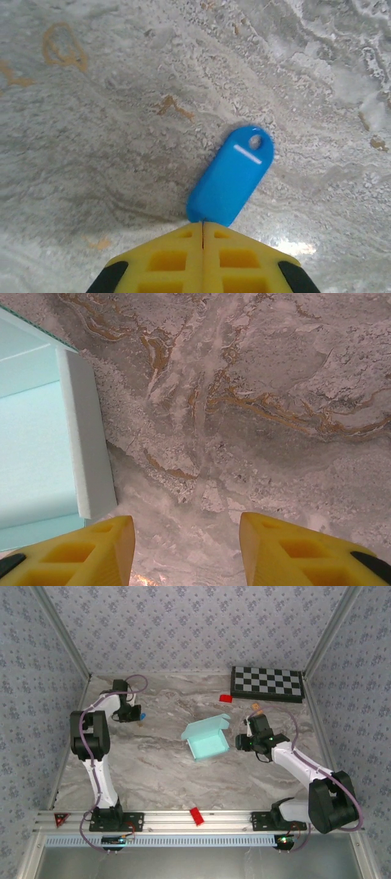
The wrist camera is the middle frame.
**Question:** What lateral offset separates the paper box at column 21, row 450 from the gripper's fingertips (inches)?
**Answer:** 4.8 inches left.

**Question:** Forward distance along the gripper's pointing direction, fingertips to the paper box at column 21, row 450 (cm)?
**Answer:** Roughly 9.4 centimeters.

